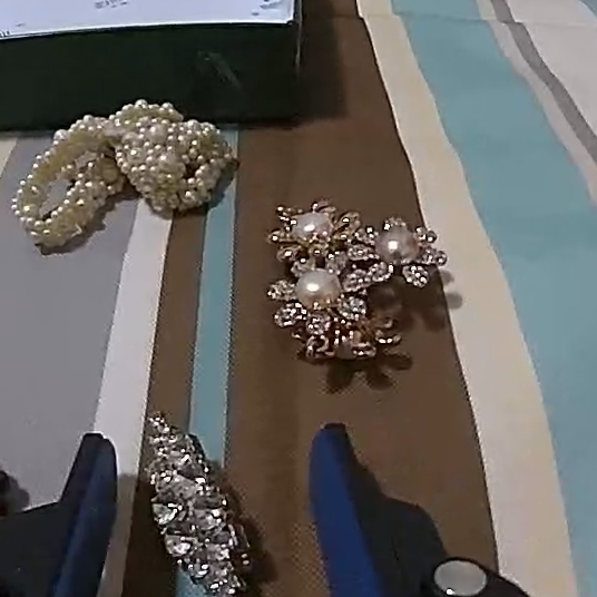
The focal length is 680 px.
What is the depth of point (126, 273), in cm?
16.9
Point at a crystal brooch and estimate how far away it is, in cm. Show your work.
Position in the image: (202, 512)
Edges: (163, 538), (233, 498)
Size in pixels = √((233 − 163)² + (538 − 498)²) = 81 px
Real size ≈ 1.4 cm
Depth = focal length × real size / size in pixels = 680 × 1.4 / 81 = 11.8 cm
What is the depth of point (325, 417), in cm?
13.5
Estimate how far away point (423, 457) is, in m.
0.126
